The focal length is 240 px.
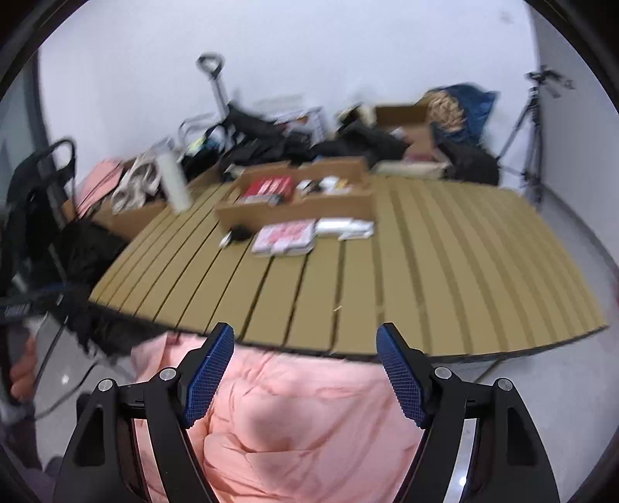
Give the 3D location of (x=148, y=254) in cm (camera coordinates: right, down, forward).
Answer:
(-37.4, -1.9, 48.0)

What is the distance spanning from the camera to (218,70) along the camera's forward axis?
27.03 inches

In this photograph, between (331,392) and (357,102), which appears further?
(357,102)

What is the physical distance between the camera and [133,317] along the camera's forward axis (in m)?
0.338

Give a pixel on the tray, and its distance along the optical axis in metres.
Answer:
(302, 205), 0.411 metres

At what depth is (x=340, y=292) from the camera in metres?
0.329

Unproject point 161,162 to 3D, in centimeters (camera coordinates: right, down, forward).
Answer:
(-38.0, -26.3, 50.5)

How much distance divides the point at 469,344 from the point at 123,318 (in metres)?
0.565

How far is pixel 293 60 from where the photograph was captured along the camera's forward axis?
792mm

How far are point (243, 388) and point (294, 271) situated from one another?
0.685 ft

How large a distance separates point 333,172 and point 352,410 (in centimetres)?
52.7

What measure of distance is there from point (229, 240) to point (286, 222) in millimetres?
118

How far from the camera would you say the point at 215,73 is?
26.76 inches

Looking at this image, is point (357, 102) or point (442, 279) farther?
point (357, 102)

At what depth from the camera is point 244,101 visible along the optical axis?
3.134ft

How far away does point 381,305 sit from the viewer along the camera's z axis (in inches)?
11.92

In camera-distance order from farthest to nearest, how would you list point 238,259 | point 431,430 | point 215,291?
point 238,259 > point 215,291 > point 431,430

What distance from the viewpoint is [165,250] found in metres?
0.479
